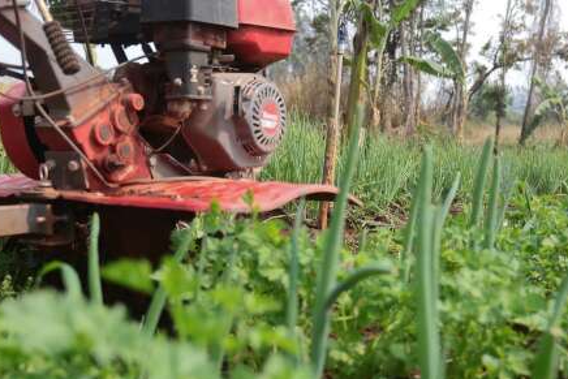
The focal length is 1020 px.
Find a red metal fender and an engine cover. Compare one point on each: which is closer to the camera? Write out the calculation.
Red metal fender: pixel (160, 194), depth: about 193.0 cm
Engine cover: pixel (237, 124), depth: about 223.1 cm
Compare the depths: 193.0 < 223.1
Closer: red metal fender
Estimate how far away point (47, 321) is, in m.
1.04
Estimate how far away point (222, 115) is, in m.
2.20
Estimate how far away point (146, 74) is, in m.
2.18
